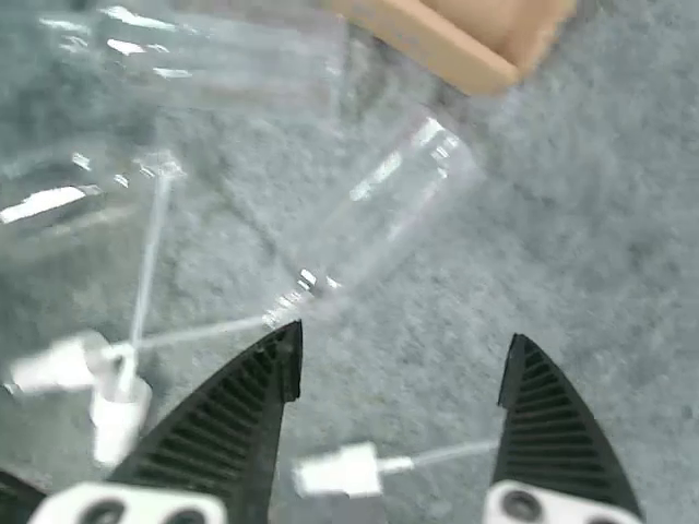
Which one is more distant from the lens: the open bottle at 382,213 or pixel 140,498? I'd go with the open bottle at 382,213.
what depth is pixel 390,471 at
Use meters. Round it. 0.26 m, roughly.
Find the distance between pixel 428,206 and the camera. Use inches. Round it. Looks like 9 in.
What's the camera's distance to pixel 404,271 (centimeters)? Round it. Its depth is about 24 cm.
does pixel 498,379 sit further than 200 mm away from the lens Yes
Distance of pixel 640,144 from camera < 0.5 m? Yes
